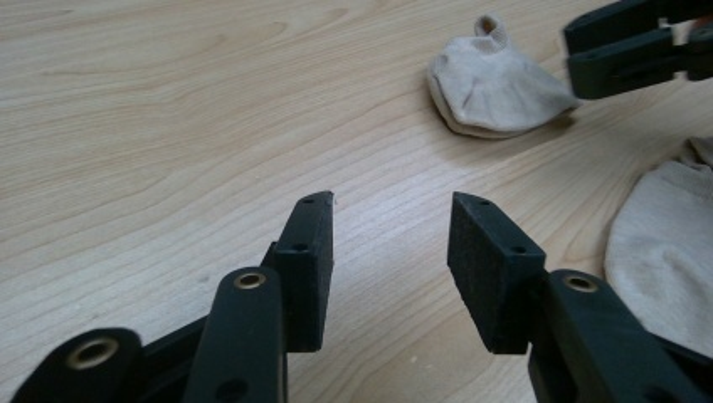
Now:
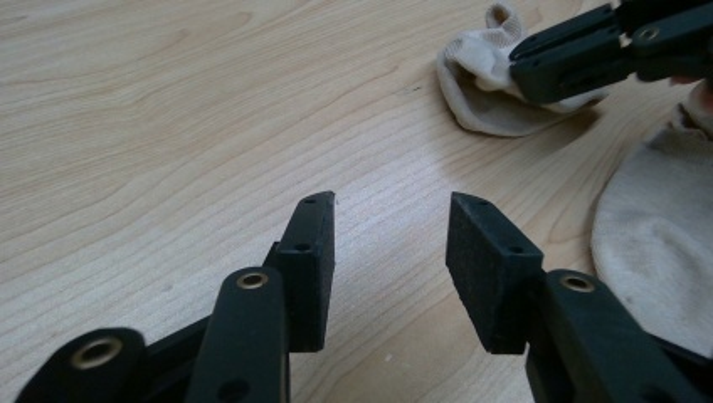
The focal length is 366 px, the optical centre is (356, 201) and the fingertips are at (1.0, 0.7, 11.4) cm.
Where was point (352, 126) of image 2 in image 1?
[381, 138]
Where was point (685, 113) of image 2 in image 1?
[693, 149]
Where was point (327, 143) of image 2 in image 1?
[357, 152]
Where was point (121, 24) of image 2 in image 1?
[162, 24]
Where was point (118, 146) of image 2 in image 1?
[158, 141]
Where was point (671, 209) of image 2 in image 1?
[679, 237]
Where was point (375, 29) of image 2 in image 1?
[403, 48]
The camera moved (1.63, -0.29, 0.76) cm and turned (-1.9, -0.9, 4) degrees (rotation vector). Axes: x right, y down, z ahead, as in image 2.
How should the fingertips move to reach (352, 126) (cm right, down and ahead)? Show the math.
In image 1: (381, 138)
Lens distortion: small
Corrected for the turn = (381, 138) rotated by (1.9, 0.9, -4) degrees = (382, 124)
Disparity in x = 382 - 352 = 30 px
Pixels from centre = 382 - 356 = 26 px
Depth = (focal length · move right - pixels from centre · move ahead) / disparity = (366 · 1.63 - 26 · 0.76) / 30 = (596.58 - 19.76) / 30 = 576.82 / 30 = 19.2 cm
Right of the camera = (x - centre x) · depth / focal length = (352 - 356) · 19.2 / 366 = -0.2 cm
Down from the camera = (y - centre y) · depth / focal length = (126 - 201) · 19.2 / 366 = -3.9 cm
From the fingertips = (right, down, depth) - fingertips = (-0.2, -3.9, 19.2) - (1.0, 0.7, 11.4) = (-1.2, -4.6, 7.8) cm
If I closed now, would that point be between the fingertips? no
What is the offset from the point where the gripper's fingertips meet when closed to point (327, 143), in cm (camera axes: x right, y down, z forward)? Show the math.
In image 1: (357, 152)
Lens distortion: small
Corrected for the turn = (357, 152) rotated by (1.9, 0.9, -4) degrees = (359, 139)
Disparity in x = 359 - 327 = 32 px
Pixels from centre = 359 - 356 = 3 px
Depth = (focal length · move right - pixels from centre · move ahead) / disparity = (366 · 1.63 - 3 · 0.76) / 32 = (596.58 - 2.28) / 32 = 594.3 / 32 = 18.6 cm
Right of the camera = (x - centre x) · depth / focal length = (327 - 356) · 18.6 / 366 = -1.5 cm
Down from the camera = (y - centre y) · depth / focal length = (143 - 201) · 18.6 / 366 = -2.9 cm
From the fingertips = (right, down, depth) - fingertips = (-1.5, -2.9, 18.6) - (1.0, 0.7, 11.4) = (-2.5, -3.6, 7.2) cm
If I closed now, would that point be between the fingertips? no
